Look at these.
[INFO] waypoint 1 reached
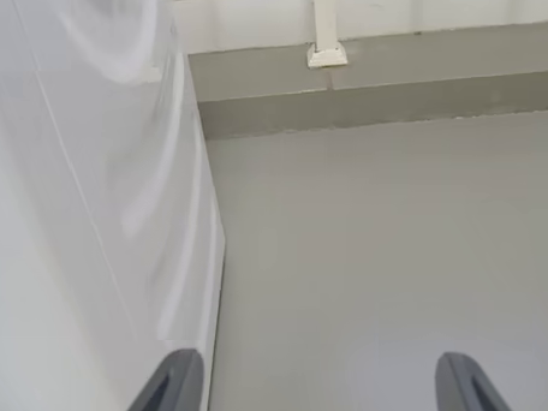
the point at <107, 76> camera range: 35.3 centimeters
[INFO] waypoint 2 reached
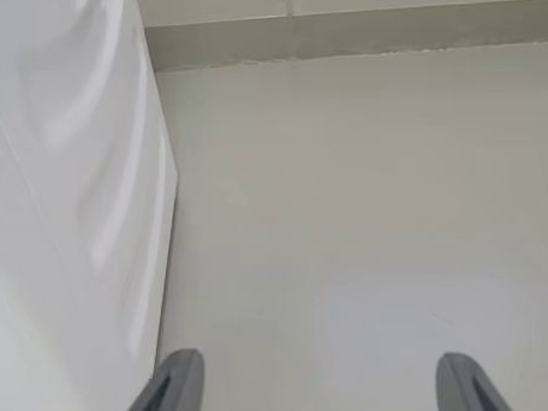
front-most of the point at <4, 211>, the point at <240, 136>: The point at <4, 211>
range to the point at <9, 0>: 29.2 centimeters
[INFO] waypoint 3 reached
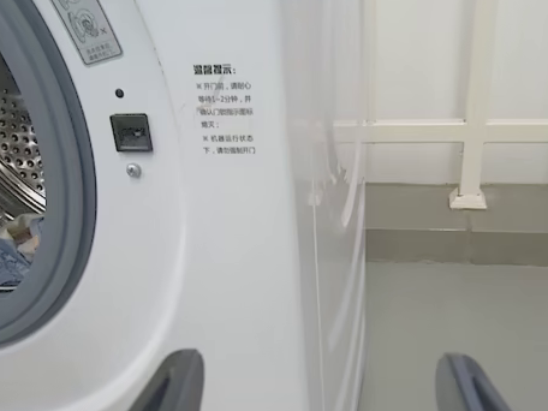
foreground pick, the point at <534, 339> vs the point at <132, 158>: The point at <132, 158>
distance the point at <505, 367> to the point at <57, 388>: 59.2 centimeters
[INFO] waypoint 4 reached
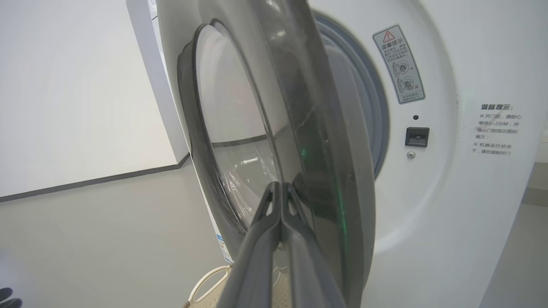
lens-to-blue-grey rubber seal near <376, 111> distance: 22.9 centimeters
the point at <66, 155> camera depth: 132.8 centimeters
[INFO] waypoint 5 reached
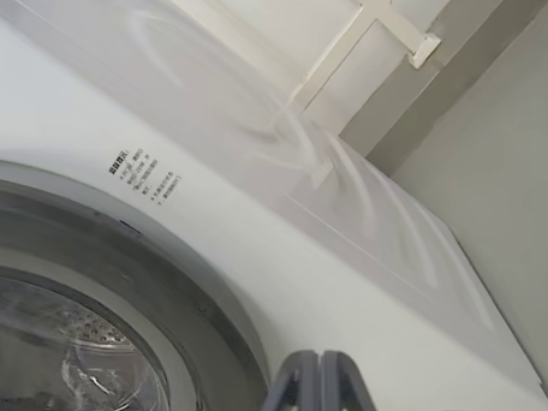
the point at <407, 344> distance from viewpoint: 49.0 centimeters
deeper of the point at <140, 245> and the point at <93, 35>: The point at <93, 35>
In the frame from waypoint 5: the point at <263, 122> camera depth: 59.1 centimeters
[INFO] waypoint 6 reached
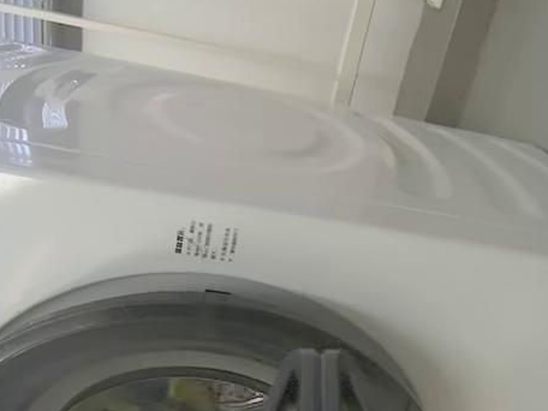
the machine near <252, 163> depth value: 49.7 centimeters
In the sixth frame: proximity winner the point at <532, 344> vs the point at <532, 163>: The point at <532, 344>
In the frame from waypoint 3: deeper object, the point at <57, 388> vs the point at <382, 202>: The point at <382, 202>
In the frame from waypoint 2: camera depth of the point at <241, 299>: 55.8 centimeters
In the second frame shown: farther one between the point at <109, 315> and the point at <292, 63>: The point at <292, 63>
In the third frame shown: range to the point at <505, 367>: 76.5 centimeters
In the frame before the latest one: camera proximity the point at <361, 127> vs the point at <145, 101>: The point at <145, 101>
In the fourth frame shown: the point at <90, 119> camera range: 129.5 centimeters
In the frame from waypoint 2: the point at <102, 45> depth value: 44.5 centimeters
